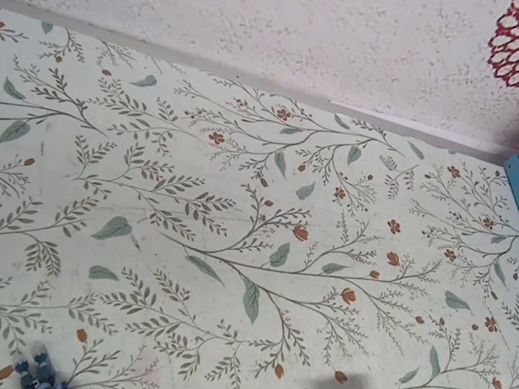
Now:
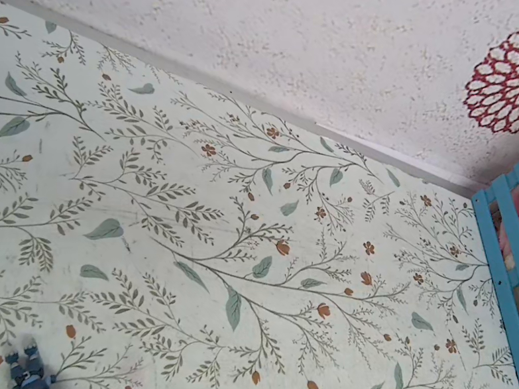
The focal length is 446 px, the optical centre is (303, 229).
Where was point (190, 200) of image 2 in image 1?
[200, 191]
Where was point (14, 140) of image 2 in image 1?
[15, 144]
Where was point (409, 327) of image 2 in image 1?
[443, 307]
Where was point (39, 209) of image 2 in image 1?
[44, 213]
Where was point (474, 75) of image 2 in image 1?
[498, 30]
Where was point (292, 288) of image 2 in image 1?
[313, 275]
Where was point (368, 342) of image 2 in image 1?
[399, 326]
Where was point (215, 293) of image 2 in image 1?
[231, 285]
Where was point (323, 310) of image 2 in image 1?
[348, 295]
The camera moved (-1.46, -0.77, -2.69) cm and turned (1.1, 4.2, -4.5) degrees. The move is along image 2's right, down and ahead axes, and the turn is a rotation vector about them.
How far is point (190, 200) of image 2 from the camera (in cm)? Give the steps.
Same point in image 1: (200, 191)
Lens distortion: small
With the camera's turn undone = (200, 191) rotated by (-1.1, -4.2, 4.5) degrees = (168, 190)
Shift in x = 168 - 190 = -22 px
Pixels from centre = 168 - 303 = -135 px
Depth = (focal length · move right - pixels from centre · move ahead) / shift = (446 · (-1.46) - (-135) · (-2.69)) / (-22) = (-651.16 - 363.15) / (-22) = -1014.31 / (-22) = 46.1 cm
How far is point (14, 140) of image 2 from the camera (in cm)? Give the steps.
Same point in image 1: (15, 144)
Lens distortion: small
With the camera's turn undone = (15, 144) rotated by (-1.1, -4.2, 4.5) degrees = (-25, 124)
Shift in x = -25 - 14 = -39 px
Pixels from centre = -25 - 303 = -328 px
Depth = (focal length · move right - pixels from centre · move ahead) / shift = (446 · (-1.46) - (-328) · (-2.69)) / (-39) = (-651.16 - 882.32) / (-39) = -1533.48 / (-39) = 39.3 cm
